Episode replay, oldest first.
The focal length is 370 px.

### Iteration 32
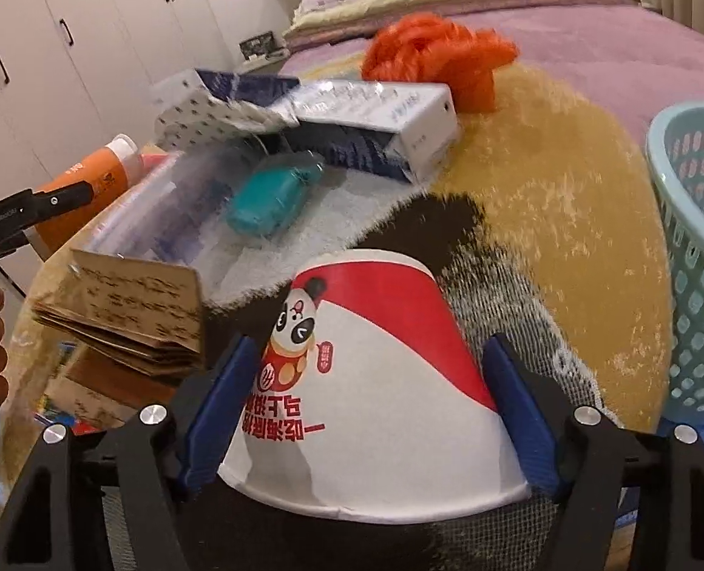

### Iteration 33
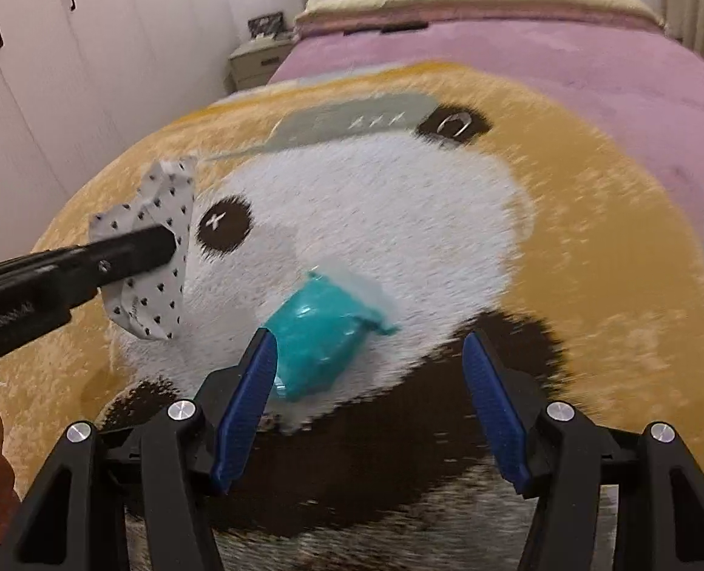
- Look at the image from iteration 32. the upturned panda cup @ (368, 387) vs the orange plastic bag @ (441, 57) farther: the orange plastic bag
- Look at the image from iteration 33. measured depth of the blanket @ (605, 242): 6 inches
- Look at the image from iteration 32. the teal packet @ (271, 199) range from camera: 8 inches
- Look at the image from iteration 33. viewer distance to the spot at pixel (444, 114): 10 inches
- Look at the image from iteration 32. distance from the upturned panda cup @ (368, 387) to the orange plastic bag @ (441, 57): 8 inches
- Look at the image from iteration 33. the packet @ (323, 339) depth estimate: 6 inches
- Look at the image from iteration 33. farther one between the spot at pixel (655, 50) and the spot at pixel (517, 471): the spot at pixel (655, 50)
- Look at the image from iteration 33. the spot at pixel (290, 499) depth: 5 inches
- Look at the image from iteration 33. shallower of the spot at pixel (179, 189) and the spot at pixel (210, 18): the spot at pixel (179, 189)
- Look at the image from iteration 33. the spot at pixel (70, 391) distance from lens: 7 inches
